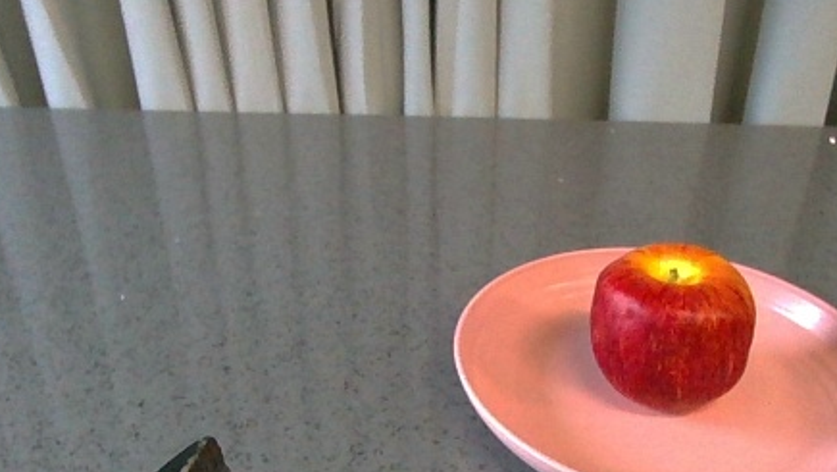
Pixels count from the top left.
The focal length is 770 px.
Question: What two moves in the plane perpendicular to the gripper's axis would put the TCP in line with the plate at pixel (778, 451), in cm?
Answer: It's 12.4cm to the right and 15.5cm down.

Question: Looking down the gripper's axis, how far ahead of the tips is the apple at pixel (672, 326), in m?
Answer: 0.183m along the approach axis.

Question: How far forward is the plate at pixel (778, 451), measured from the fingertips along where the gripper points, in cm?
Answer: 17.0cm more.

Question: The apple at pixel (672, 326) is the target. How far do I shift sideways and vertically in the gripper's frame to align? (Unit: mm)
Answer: The gripper should go 74mm to the right and 100mm down.

